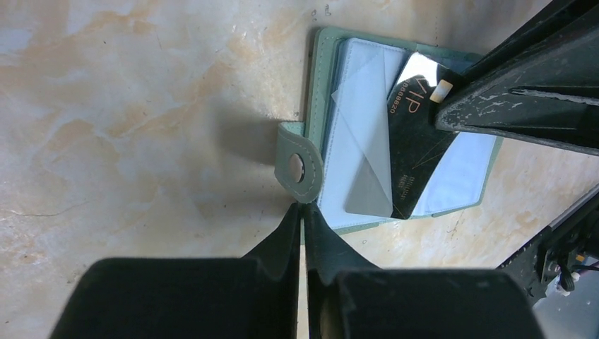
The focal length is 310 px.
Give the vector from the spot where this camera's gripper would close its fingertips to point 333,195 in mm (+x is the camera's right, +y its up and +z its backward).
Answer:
(15, 6, -5)

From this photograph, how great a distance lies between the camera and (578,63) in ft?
0.405

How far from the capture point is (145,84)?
0.104 m

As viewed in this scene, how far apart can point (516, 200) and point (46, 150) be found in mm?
332

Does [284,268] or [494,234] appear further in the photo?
[494,234]

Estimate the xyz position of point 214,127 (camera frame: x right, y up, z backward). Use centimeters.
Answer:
(-3.6, 1.7, -12.1)

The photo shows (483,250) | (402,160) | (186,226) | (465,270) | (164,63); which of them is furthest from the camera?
(483,250)

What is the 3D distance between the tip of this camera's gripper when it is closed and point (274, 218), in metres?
0.015

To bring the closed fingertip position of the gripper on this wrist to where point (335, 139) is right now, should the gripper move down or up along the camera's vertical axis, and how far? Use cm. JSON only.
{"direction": "up", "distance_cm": 3.3}

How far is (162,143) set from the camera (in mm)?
113

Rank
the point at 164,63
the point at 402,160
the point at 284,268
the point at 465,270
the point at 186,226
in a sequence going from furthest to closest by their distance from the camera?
the point at 402,160 → the point at 186,226 → the point at 164,63 → the point at 284,268 → the point at 465,270

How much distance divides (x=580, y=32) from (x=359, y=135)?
0.306ft

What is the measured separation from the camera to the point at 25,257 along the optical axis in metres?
0.103

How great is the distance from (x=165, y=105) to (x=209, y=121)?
17 millimetres

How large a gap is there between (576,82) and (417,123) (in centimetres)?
6.6

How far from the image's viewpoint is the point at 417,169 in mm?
169

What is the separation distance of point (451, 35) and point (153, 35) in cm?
15.2

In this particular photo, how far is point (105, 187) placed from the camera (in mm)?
109

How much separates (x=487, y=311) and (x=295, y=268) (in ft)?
0.179

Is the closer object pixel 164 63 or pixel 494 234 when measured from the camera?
pixel 164 63

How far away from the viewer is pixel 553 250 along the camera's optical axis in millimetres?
339

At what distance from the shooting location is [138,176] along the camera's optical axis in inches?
4.45

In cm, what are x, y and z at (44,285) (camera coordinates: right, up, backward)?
(-9.4, -4.2, -10.9)

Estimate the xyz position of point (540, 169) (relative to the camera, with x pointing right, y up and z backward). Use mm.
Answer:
(221, 0, -282)

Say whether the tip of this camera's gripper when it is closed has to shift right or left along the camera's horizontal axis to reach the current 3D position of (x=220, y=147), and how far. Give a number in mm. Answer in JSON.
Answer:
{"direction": "left", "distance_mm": 35}

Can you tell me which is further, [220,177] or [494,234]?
[494,234]

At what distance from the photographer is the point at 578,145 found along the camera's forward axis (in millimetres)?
139
